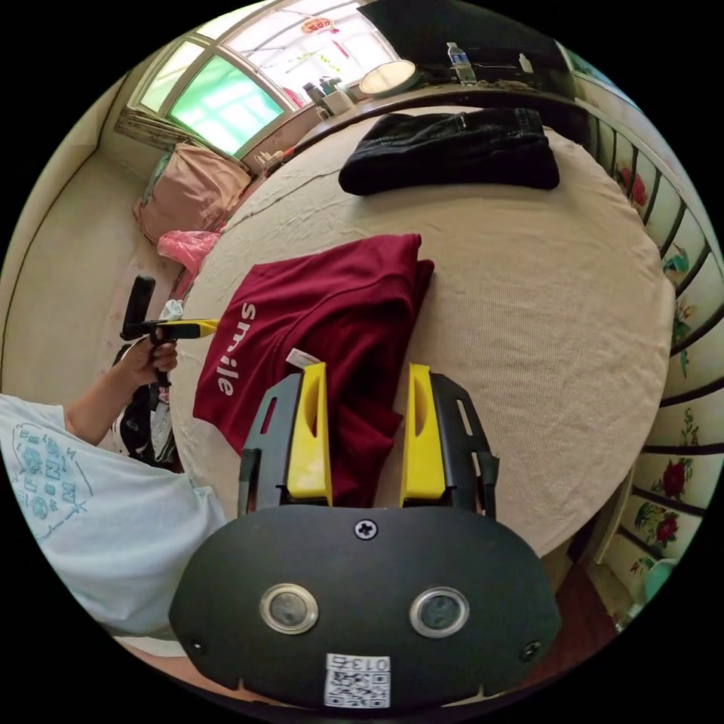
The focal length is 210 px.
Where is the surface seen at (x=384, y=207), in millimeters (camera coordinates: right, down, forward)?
(29, -223, 246)

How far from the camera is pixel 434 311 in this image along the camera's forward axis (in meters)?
0.181

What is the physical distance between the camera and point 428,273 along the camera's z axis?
0.186 m

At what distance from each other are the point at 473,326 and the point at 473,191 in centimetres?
19.4

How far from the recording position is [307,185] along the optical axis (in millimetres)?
393

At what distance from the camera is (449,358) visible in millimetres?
166

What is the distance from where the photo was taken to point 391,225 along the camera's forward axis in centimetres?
23.1

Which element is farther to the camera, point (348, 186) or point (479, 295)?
point (348, 186)

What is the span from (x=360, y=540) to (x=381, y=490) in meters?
0.137

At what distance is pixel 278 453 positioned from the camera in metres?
0.070

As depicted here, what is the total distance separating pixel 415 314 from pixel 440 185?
20.7 centimetres

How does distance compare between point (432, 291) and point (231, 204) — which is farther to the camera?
point (231, 204)

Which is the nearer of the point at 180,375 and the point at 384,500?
the point at 384,500

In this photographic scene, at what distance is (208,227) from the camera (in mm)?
1173

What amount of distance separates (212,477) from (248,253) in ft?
1.613

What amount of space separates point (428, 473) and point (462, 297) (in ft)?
0.524

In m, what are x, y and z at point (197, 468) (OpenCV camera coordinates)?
(-0.356, 0.217, 0.336)

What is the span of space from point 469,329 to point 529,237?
0.125m

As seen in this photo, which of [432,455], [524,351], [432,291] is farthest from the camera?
[432,291]

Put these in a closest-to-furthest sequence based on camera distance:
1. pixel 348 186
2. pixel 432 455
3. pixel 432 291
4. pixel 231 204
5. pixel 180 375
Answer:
pixel 432 455
pixel 432 291
pixel 348 186
pixel 180 375
pixel 231 204

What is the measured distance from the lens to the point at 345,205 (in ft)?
0.949

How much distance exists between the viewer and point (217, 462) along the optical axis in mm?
297

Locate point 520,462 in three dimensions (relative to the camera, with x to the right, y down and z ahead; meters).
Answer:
(0.117, 0.071, 0.121)
